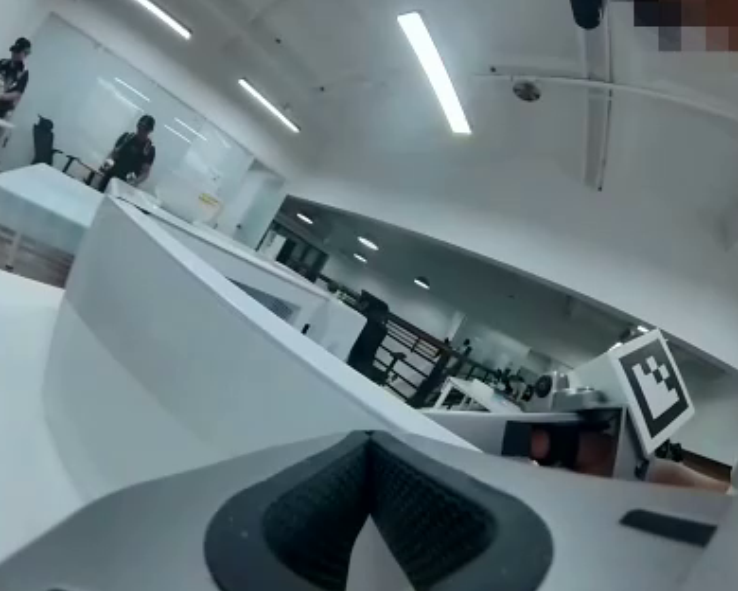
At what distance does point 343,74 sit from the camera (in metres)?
3.531

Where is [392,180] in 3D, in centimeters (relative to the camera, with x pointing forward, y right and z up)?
(409.5, 35.4, 171.2)

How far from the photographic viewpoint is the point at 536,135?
2.677m

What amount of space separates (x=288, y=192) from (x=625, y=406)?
18.951 ft

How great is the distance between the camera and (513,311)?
4797 mm

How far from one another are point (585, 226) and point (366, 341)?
271.1 centimetres

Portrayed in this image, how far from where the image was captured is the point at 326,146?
16.185 feet

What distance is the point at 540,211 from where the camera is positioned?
298.6cm

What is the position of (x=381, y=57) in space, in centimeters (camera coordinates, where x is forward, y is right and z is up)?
(292.8, 15.6, 292.4)

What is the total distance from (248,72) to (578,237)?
18.994 ft

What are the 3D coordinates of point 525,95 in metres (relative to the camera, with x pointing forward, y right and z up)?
(1.608, 1.084, 1.385)

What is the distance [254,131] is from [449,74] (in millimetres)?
4262

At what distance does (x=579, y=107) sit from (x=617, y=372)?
3.158 m

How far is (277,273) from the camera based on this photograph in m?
0.414

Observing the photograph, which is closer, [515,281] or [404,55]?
[404,55]

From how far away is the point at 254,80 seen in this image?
4.129 meters

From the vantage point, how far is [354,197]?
4.419 m

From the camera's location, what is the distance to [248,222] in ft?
17.447

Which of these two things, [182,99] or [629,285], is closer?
[629,285]

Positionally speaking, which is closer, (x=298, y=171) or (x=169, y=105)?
(x=169, y=105)

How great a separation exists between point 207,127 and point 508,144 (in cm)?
476.4

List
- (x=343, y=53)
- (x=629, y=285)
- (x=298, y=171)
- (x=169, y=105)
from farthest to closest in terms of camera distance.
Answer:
(x=298, y=171) → (x=169, y=105) → (x=343, y=53) → (x=629, y=285)

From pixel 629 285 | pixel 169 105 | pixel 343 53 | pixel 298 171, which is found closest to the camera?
pixel 629 285
